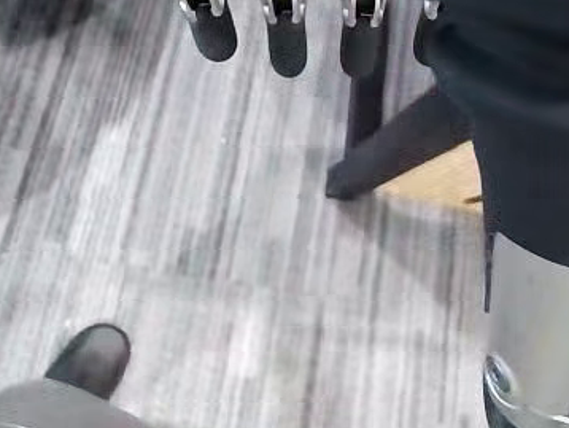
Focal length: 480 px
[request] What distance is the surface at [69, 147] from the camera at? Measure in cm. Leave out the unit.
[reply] 60
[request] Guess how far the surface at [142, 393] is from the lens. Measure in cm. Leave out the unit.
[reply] 57
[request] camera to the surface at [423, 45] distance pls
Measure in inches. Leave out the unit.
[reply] 5
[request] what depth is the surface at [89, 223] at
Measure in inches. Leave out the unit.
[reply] 23
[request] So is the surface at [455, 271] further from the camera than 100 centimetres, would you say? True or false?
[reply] False.
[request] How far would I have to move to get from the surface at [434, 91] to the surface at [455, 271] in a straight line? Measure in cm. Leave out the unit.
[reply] 37
